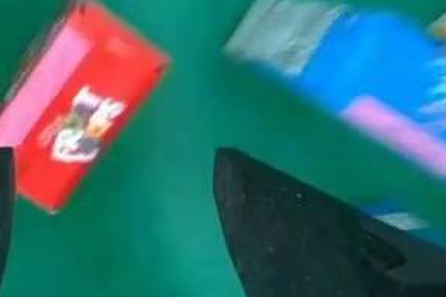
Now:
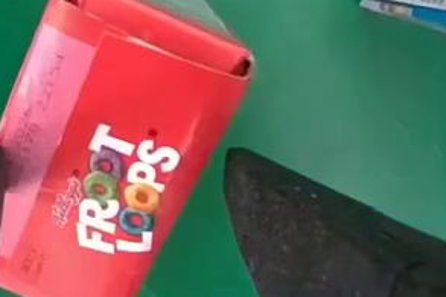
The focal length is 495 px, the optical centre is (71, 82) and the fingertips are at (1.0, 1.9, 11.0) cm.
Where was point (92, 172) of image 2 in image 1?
[71, 114]
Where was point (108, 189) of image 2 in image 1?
[79, 124]
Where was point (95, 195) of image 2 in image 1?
[70, 127]
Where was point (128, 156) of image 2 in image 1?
[95, 106]
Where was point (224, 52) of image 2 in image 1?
[154, 57]
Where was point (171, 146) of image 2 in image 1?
[120, 102]
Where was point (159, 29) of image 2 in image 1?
[126, 38]
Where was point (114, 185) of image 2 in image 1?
[83, 121]
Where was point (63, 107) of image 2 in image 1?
[62, 74]
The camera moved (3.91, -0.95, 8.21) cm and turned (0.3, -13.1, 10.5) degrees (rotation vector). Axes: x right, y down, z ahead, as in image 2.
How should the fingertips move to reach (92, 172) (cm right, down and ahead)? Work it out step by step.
Same point in image 1: (71, 114)
Lens distortion: small
With the camera's turn undone = (71, 114) rotated by (-0.3, 13.1, -10.5) degrees = (192, 106)
Disparity in x = 192 - 92 = 100 px
Pixels from centre = 192 - 71 = 121 px
Depth = (focal length × move right - pixels from centre × move ahead) / disparity = (495 × 3.91 - 121 × 8.21) / 100 = (1935.45 - 993.41) / 100 = 942.04 / 100 = 9.4 cm
Right of the camera = (x - centre x) × depth / focal length = (92 - 71) × 9.4 / 495 = 0.4 cm
Down from the camera = (y - centre y) × depth / focal length = (172 - 82) × 9.4 / 495 = 1.7 cm
Offset = (right, down, depth) - fingertips = (0.4, 1.7, 9.4) - (1.0, 1.9, 11.0) = (-0.6, -0.2, -1.6) cm
If I closed now, would that point be between the fingertips? yes
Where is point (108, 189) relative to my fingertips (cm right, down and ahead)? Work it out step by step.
Same point in image 1: (79, 124)
Lens distortion: small
With the camera's turn undone = (79, 124) rotated by (-0.3, 13.1, -10.5) degrees = (202, 115)
Disparity in x = 202 - 108 = 94 px
Pixels from centre = 202 - 71 = 131 px
Depth = (focal length × move right - pixels from centre × move ahead) / disparity = (495 × 3.91 - 131 × 8.21) / 94 = (1935.45 - 1075.51) / 94 = 859.94 / 94 = 9.1 cm
Right of the camera = (x - centre x) × depth / focal length = (108 - 71) × 9.1 / 495 = 0.7 cm
Down from the camera = (y - centre y) × depth / focal length = (189 - 82) × 9.1 / 495 = 2.0 cm
Offset = (right, down, depth) - fingertips = (0.7, 2.0, 9.1) - (1.0, 1.9, 11.0) = (-0.3, 0.1, -1.9) cm
If I closed now, would that point be between the fingertips? yes
